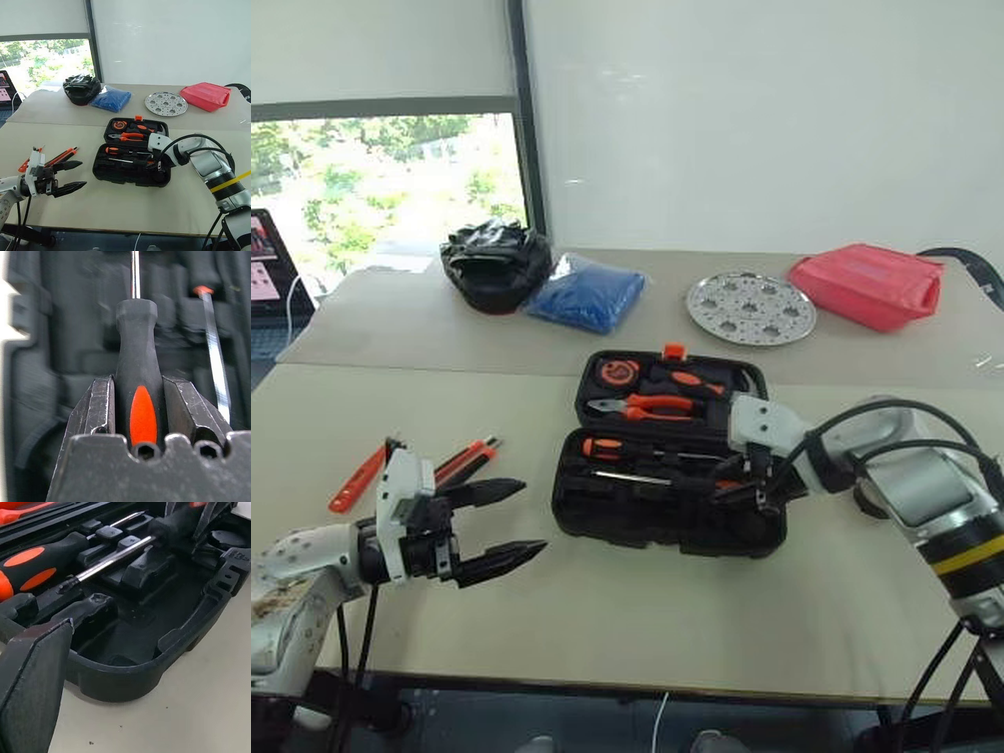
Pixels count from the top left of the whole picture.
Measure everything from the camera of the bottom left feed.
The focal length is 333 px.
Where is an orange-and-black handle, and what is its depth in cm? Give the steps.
Position in the image: (33, 566)
Opposite edges: (27, 549), (43, 582)
Span in pixels = √((43 − 27)² + (582 − 549)²) = 37 px
Actual span ≈ 2.2 cm
Depth = focal length × actual span ÷ span in pixels = 333 × 2.2 ÷ 37 = 19.8 cm
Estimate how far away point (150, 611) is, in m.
0.21
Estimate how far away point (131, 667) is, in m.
0.14
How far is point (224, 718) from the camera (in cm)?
16.1
